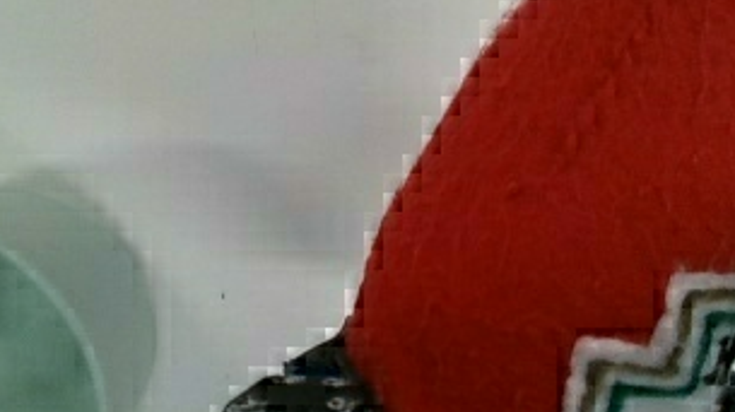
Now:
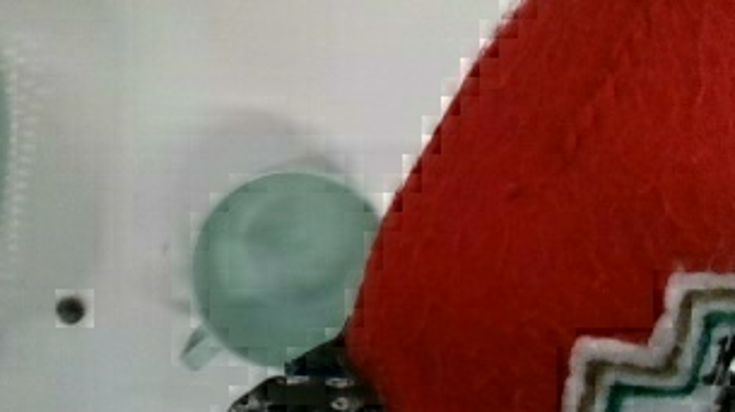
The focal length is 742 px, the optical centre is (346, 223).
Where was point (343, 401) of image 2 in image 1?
on the gripper
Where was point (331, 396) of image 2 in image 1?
on the gripper
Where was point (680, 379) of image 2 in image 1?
on the gripper
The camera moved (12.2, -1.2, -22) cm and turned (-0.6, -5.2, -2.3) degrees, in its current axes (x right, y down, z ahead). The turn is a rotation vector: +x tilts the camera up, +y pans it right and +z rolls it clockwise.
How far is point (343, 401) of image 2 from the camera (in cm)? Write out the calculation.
Match in image 1: it moves with the camera, so can't triangulate
Estimated depth ≈ 11.8 cm
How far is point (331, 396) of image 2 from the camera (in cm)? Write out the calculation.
Match in image 1: it moves with the camera, so can't triangulate
Estimated depth ≈ 12.0 cm
